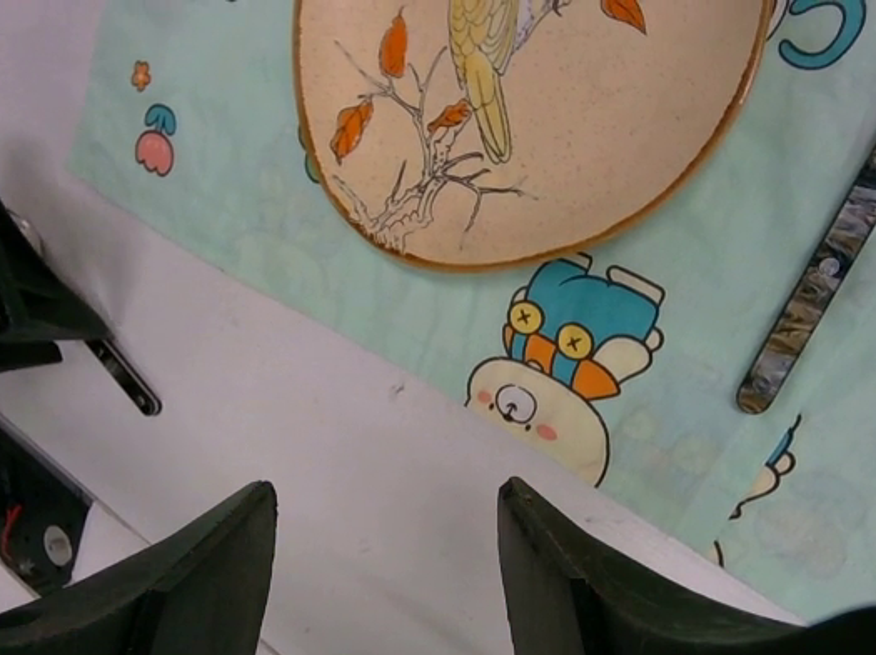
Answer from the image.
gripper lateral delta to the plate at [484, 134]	right 0.038 m
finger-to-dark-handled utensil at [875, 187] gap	0.200 m
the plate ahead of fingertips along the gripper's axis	0.186 m
